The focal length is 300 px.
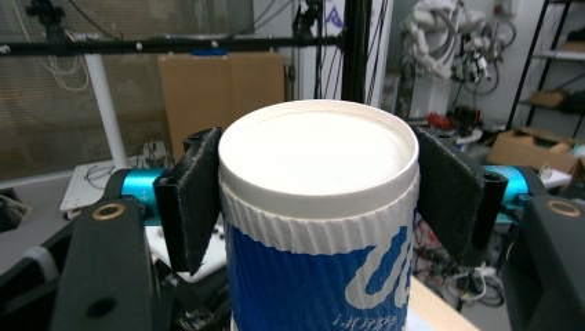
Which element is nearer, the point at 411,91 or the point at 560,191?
the point at 560,191

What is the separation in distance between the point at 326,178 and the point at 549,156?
259.1 cm

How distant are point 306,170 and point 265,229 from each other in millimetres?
19

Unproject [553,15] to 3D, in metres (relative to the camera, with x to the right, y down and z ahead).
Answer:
(2.243, -1.281, 2.561)

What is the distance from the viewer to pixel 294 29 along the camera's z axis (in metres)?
1.230

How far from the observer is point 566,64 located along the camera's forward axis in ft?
8.402

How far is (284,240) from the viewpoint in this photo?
7.4 centimetres

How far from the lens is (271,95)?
1.906 meters

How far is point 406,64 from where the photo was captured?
2.902 meters

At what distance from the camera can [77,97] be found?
6.431ft

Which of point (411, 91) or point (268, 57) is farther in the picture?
point (411, 91)

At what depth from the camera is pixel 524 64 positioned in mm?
2646

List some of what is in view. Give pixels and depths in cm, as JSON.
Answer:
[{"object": "top cup", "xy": [320, 207], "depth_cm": 7.1}]

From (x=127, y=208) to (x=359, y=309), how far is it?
0.211ft

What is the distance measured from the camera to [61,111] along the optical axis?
1953mm

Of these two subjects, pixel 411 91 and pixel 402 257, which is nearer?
pixel 402 257

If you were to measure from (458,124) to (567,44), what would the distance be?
1.016m

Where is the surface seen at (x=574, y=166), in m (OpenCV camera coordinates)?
(1.803, 0.007, 1.903)
